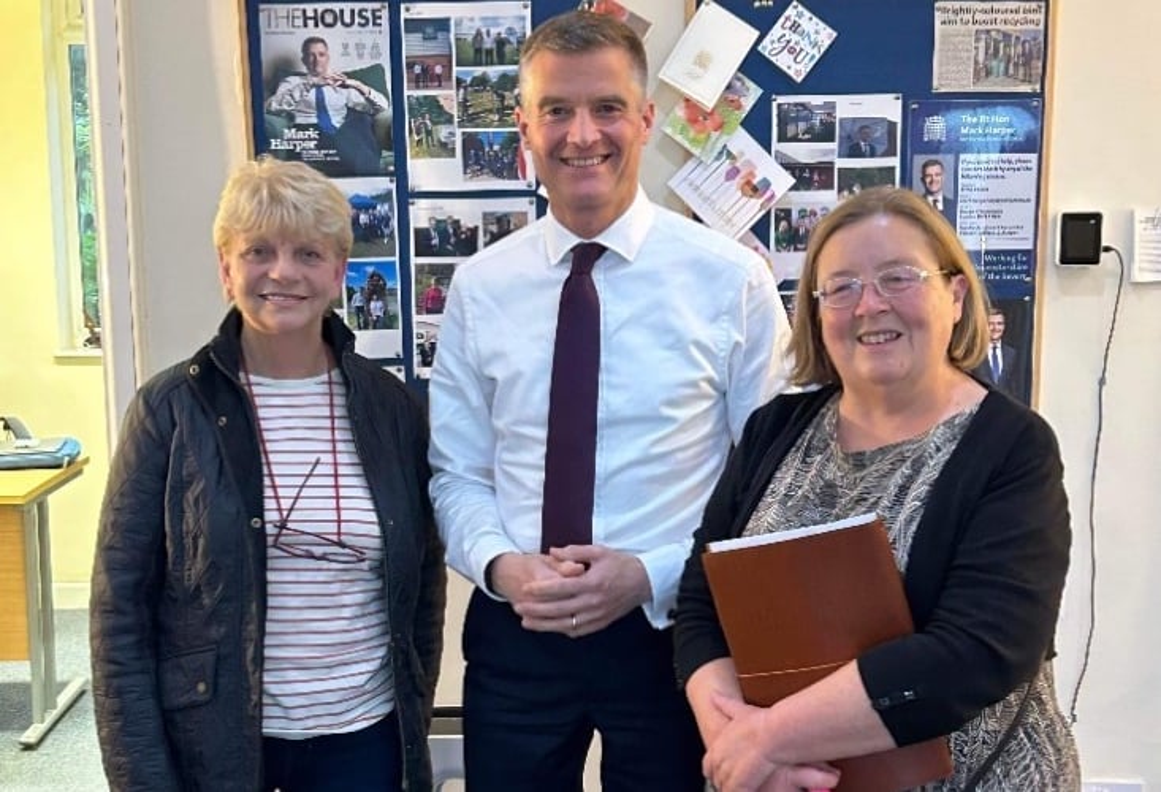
Operator: Give the depth of the white dress shirt at (645, 396) relative to the camera.
A. 1.09 metres
B. 2.36 metres
Robot: B
Operator: Estimate how far from the lens the burgundy tie is.
A. 3.81 metres
B. 2.36 metres
Robot: B
Operator: camera to the black cardigan distance pls
A. 1.95 metres
B. 4.10 metres
Robot: A
Operator: Given the spot at (944, 19) and the shirt cuff at (664, 580), return the one closer to the camera.
A. the spot at (944, 19)
B. the shirt cuff at (664, 580)
Robot: B
Operator: Between the shirt cuff at (664, 580) and the spot at (263, 456), what's the distance?
A. 0.59 metres
B. 0.32 metres
Robot: A
Operator: From this vantage point, how far off is the electrical cable?
A. 1.47 metres
B. 0.70 metres
C. 3.06 metres
Robot: C
Operator: Tell me how far into the scene the spot at (263, 456) sits, measured from the camera.
A. 0.62 metres
B. 4.38 metres
C. 1.19 metres
D. 2.28 metres
Robot: D
Operator: Say the depth of the spot at (993, 133).
A. 2.96 metres
B. 0.85 metres
C. 1.59 metres
Robot: A
